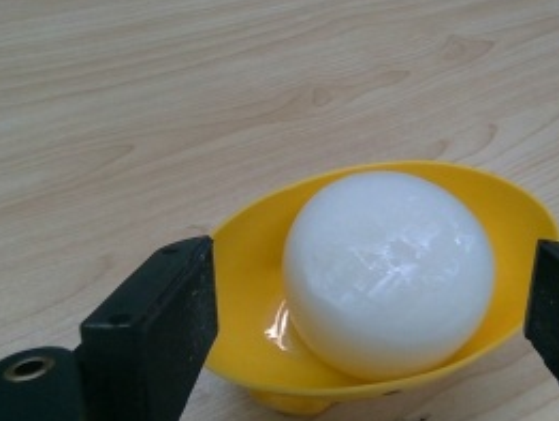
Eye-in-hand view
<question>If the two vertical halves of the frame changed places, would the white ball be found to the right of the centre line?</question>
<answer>No.</answer>
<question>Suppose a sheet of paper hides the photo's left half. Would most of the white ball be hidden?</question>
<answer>No.</answer>
